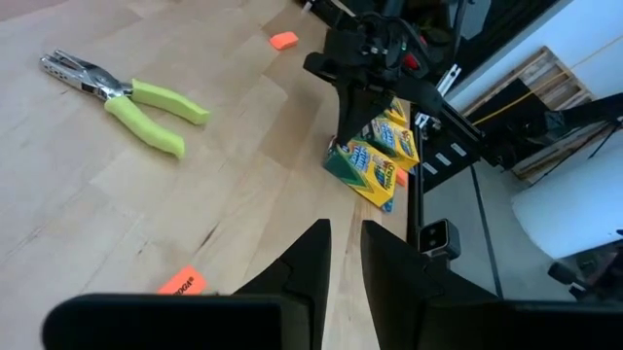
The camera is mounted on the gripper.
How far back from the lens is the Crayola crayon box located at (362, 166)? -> 41.6 centimetres
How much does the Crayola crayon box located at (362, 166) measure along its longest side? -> 10.7 centimetres
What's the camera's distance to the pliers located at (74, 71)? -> 26.3 centimetres
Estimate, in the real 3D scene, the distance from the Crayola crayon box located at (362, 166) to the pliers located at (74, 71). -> 31.6 centimetres
